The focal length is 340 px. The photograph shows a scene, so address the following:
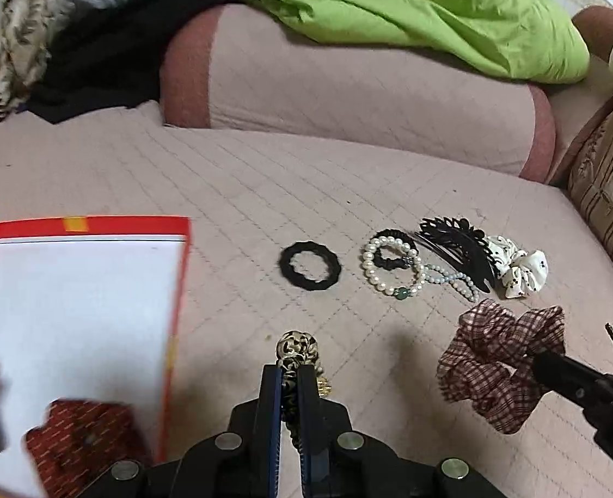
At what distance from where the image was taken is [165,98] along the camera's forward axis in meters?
0.524

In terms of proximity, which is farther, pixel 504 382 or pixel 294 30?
pixel 294 30

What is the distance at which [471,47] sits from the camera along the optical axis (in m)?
0.476

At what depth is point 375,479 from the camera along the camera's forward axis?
0.199ft

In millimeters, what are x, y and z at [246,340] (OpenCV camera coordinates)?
(-47, 71, 253)

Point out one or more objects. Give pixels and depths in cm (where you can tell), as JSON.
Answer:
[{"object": "bolster", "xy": [347, 88], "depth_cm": 51.2}, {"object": "red box", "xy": [173, 338], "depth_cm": 23.9}, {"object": "black comb clip", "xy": [456, 246], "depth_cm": 35.2}, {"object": "leopard-print hair tie", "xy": [295, 355]}, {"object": "black hair tie", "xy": [310, 266]}, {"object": "pearl bracelet", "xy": [393, 265]}]

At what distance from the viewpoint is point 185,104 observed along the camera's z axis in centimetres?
51.4

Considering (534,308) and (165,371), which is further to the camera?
(534,308)

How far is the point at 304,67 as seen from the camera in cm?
49.3

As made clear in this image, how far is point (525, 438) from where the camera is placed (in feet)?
0.703

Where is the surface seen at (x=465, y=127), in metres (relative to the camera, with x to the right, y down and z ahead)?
(0.296, -0.234, 0.550)

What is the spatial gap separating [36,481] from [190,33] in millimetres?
639

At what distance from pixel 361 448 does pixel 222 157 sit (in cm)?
43.1

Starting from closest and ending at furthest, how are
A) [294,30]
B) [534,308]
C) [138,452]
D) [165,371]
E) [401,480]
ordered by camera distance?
1. [401,480]
2. [138,452]
3. [165,371]
4. [534,308]
5. [294,30]

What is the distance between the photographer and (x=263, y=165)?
43.8 cm

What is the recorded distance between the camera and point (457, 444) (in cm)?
21.1

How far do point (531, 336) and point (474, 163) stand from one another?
52.6 cm

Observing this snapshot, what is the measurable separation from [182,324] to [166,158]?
0.910 feet
